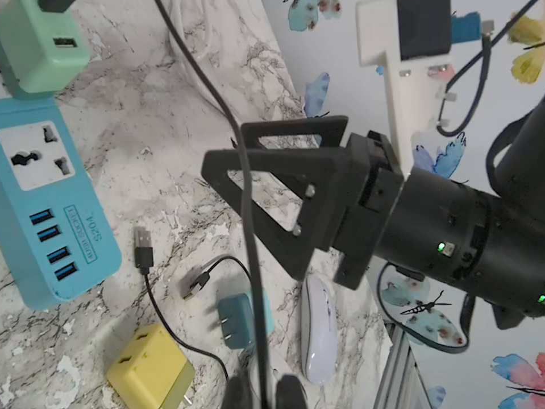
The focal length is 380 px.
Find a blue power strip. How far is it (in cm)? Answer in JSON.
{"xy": [10, 136], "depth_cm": 21.0}
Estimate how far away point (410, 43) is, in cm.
16.9
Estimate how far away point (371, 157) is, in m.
0.190
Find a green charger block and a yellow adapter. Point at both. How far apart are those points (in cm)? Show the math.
Green charger block: pixel (44, 46), depth ≈ 19.3 cm
Yellow adapter: pixel (150, 375), depth ≈ 24.3 cm
Gap across the image ≈ 18.4 cm
Depth gap = 24.3 - 19.3 = 5.0 cm
Total distance = √(gap across the image² + depth gap²) = √(18.4² + 5.0²) = 19.1 cm
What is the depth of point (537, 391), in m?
0.620
